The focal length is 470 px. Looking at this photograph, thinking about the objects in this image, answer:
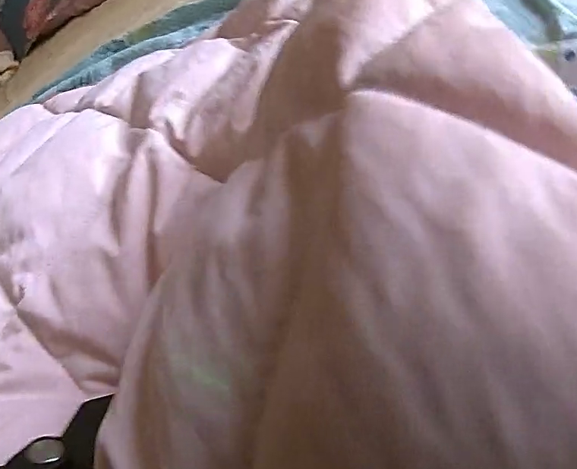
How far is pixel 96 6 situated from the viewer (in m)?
1.099

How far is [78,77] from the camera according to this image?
0.535m

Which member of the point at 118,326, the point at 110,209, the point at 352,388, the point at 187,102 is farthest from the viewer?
the point at 187,102

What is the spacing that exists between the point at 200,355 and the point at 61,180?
0.337 feet

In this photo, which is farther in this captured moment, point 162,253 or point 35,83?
point 35,83

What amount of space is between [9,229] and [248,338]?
11.5cm

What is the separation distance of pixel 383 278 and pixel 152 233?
0.258ft

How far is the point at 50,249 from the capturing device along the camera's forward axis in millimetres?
128

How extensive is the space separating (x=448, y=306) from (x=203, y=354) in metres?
0.039

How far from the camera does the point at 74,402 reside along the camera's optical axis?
3.88 inches

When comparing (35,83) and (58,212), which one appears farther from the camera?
(35,83)

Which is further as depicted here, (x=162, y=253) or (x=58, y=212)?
(x=58, y=212)

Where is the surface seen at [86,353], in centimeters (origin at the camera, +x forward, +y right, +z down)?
(10.7, -5.1, 3.0)

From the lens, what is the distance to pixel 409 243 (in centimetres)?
5.7

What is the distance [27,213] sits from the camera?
14.0 cm

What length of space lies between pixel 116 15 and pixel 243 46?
85.0 cm

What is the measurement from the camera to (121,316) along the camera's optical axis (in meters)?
0.108

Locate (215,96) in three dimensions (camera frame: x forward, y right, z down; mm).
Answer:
(142, -23, -44)

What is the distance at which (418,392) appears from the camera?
0.155 feet

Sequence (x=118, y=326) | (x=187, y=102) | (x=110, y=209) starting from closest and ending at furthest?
1. (x=118, y=326)
2. (x=110, y=209)
3. (x=187, y=102)

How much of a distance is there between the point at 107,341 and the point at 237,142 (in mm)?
62

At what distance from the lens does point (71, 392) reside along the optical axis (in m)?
0.101

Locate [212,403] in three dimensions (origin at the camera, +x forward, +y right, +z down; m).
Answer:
(0.065, -0.011, 0.025)
